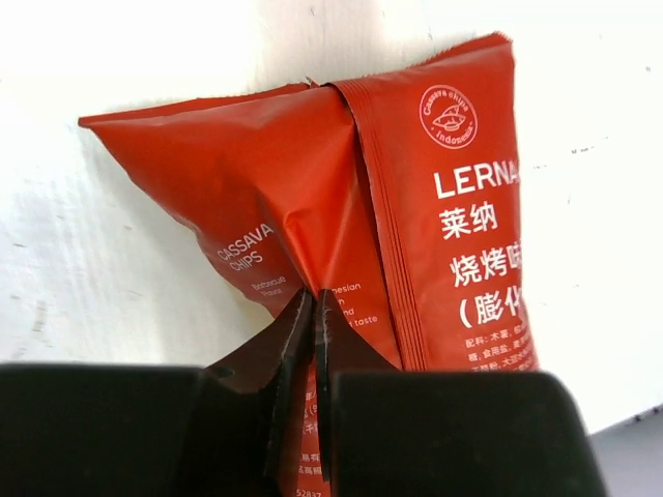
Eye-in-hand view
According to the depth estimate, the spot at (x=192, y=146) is fourteen centimetres from the camera.
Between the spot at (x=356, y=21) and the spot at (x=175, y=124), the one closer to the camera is the spot at (x=175, y=124).
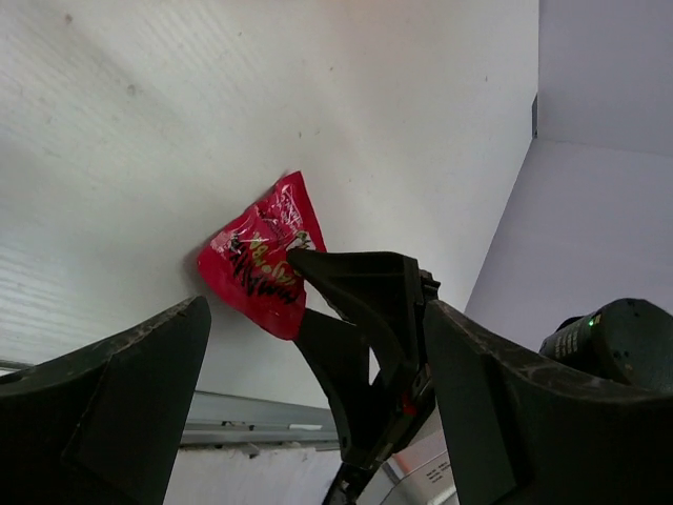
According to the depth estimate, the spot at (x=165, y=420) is eleven centimetres from the camera.
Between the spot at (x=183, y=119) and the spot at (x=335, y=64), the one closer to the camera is the spot at (x=183, y=119).
